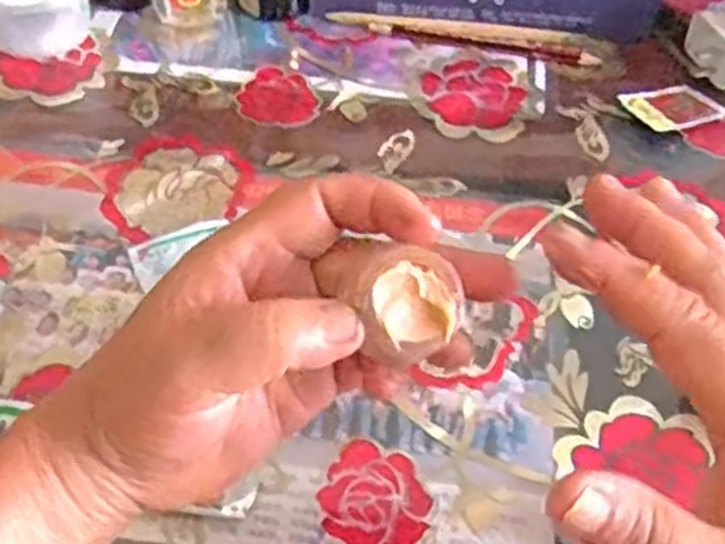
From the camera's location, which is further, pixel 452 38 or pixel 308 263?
pixel 452 38

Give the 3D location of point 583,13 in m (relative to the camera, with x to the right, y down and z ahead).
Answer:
(0.133, -0.156, 0.547)

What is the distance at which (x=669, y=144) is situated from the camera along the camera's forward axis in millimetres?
494

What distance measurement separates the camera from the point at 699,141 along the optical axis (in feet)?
1.621

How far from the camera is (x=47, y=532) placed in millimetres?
264

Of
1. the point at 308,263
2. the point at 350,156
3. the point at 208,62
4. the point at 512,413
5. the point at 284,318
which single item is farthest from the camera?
the point at 208,62

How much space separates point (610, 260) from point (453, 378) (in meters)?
0.156

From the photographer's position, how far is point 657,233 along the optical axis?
0.272m

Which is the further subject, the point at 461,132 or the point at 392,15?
the point at 392,15

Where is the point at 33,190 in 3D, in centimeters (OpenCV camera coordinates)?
(-16.7, -4.1, 46.3)

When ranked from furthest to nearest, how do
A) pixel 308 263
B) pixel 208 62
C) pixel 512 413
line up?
1. pixel 208 62
2. pixel 512 413
3. pixel 308 263

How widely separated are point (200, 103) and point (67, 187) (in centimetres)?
9.1

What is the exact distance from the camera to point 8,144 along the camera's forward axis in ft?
1.590

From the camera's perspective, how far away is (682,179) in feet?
1.561

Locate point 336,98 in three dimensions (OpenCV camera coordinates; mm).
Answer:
(-15, -99, 518)

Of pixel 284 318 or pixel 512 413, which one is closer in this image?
pixel 284 318

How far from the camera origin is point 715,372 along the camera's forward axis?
0.237 m

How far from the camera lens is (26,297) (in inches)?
16.49

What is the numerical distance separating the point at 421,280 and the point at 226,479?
98mm

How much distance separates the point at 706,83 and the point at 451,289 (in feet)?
1.112

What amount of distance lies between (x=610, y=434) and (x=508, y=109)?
0.212 meters

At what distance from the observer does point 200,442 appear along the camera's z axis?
0.857ft

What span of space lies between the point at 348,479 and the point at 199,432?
0.117 meters
